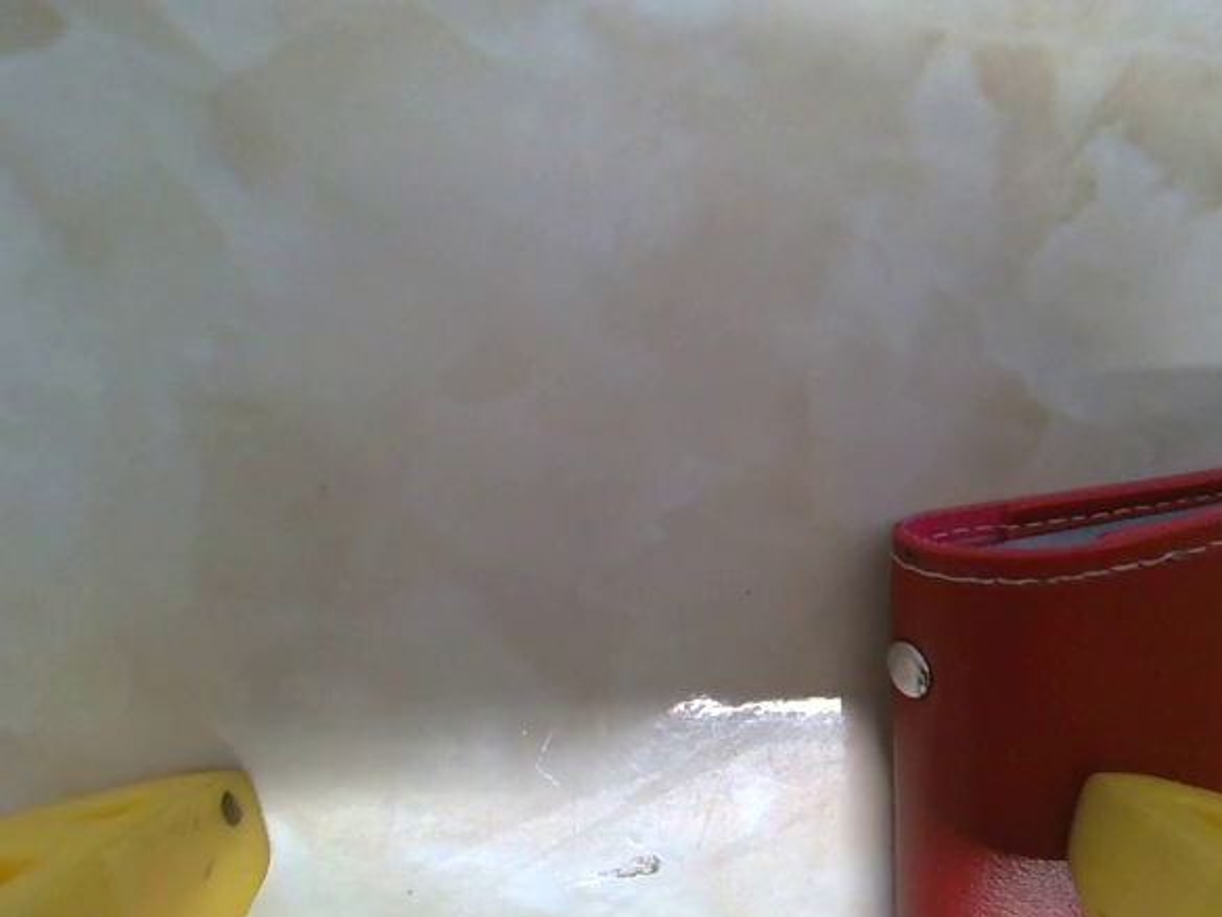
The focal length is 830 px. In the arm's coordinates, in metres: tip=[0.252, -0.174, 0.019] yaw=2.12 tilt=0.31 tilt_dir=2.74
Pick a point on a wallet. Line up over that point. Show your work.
Wallet: at (1110, 650)
Spot straight below the gripper: (644, 766)
Offset right in the picture ~ 0.046 m
Offset up in the picture ~ 0.021 m
Picture right, in the arm's axes = (cos(yaw), sin(yaw)) = (cos(2.12), sin(2.12)) = (-0.522, 0.853)
Picture up, in the arm's axes = (-sin(yaw), cos(yaw)) = (-0.853, -0.522)
Move = offset right * picture right + offset up * picture up = 0.046 * (-0.522, 0.853) + 0.021 * (-0.853, -0.522) = (-0.042, 0.028) m
Goal = tip + move = (0.252, -0.174) + (-0.042, 0.028) = (0.210, -0.146) m
Length of the move = sqrt((-0.042)**2 + 0.028**2) = 0.050 m
Already lined up (within 0.02 m)? 0.050 >= 0.02, so no
